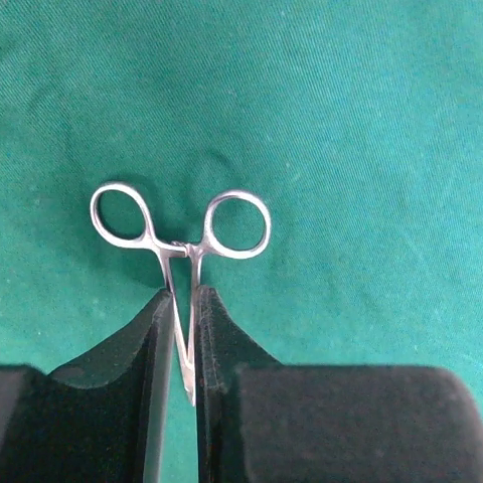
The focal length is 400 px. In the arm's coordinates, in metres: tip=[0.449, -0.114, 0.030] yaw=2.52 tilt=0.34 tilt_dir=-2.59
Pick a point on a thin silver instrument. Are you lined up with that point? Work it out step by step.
Thin silver instrument: at (165, 251)
Going straight down, the gripper lands at: (182, 283)
Gap right in the image ≈ -0.006 m
Gap up in the image ≈ 0.017 m
Image right, in the arm's axes = (cos(yaw), sin(yaw)) = (cos(2.52), sin(2.52)) = (-0.813, 0.582)
Image up, in the arm's axes = (-sin(yaw), cos(yaw)) = (-0.582, -0.813)
Move = gap right * image right + gap up * image up = -0.006 * (-0.813, 0.582) + 0.017 * (-0.582, -0.813) = (-0.005, -0.017) m
Target = tip + move = (0.449, -0.114) + (-0.005, -0.017) = (0.444, -0.131) m
Distance to move = sqrt((-0.005)^2 + (-0.017)^2) = 0.018 m
Lined up (within 0.02 m)? 0.018 < 0.02, so yes
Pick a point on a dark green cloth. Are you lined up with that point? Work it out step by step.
Dark green cloth: at (368, 116)
Going straight down, the gripper lands at: (182, 283)
Gap right in the image ≈ 0.063 m
Gap up in the image ≈ 0.063 m
Image right, in the arm's axes = (cos(yaw), sin(yaw)) = (cos(2.52), sin(2.52)) = (-0.813, 0.582)
Image up, in the arm's axes = (-sin(yaw), cos(yaw)) = (-0.582, -0.813)
Move = gap right * image right + gap up * image up = 0.063 * (-0.813, 0.582) + 0.063 * (-0.582, -0.813) = (-0.088, -0.015) m
Target = tip + move = (0.449, -0.114) + (-0.088, -0.015) = (0.361, -0.129) m
Distance to move = sqrt((-0.088)^2 + (-0.015)^2) = 0.089 m
Lined up (within 0.02 m)? 0.089 >= 0.02, so no
